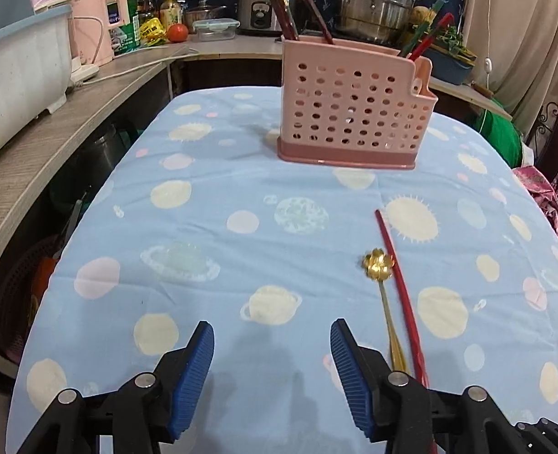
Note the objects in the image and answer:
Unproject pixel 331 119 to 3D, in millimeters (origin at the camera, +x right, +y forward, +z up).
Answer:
(58, 293, 120)

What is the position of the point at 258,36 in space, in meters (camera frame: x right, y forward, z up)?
(-0.066, 0.830, 0.683)

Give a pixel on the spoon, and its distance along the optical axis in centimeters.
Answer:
(382, 288), 21.6 centimeters

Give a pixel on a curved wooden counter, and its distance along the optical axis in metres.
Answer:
[42,157], 0.226 metres

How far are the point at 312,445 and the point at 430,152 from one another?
0.414 m

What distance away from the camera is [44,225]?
19.38 inches

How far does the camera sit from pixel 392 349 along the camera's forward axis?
178mm

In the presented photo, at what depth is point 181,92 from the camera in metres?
0.783

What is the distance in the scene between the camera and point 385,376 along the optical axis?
7.4 cm

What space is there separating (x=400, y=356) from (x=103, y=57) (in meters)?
0.829

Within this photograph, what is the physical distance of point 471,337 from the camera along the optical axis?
0.184 m

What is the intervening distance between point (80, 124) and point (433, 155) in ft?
1.629

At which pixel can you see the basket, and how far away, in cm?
[352,107], 28.0 cm

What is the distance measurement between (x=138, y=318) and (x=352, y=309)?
164 mm

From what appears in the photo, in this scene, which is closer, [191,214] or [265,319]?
[265,319]

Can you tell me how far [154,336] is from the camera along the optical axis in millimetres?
176

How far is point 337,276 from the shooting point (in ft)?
0.729

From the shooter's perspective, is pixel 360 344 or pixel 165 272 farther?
pixel 165 272

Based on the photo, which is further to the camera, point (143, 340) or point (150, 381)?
point (143, 340)

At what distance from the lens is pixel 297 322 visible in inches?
7.61
